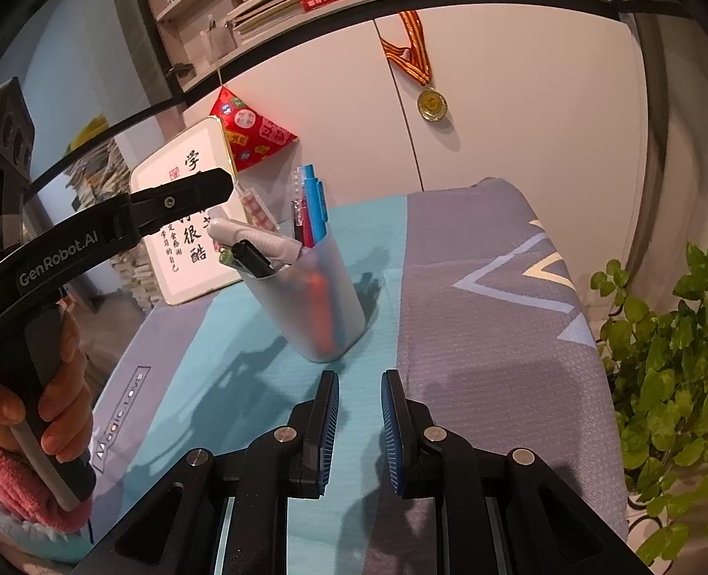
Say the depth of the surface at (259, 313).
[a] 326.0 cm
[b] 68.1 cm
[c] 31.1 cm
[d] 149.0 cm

c

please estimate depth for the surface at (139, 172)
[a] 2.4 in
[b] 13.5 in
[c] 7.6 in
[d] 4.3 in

b

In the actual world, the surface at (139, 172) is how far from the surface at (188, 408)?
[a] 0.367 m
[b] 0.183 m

a

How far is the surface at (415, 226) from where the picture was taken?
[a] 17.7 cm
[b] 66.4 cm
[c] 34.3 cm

c

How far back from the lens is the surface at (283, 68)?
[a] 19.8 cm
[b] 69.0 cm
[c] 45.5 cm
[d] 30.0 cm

c

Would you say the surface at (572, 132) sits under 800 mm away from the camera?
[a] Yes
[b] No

a

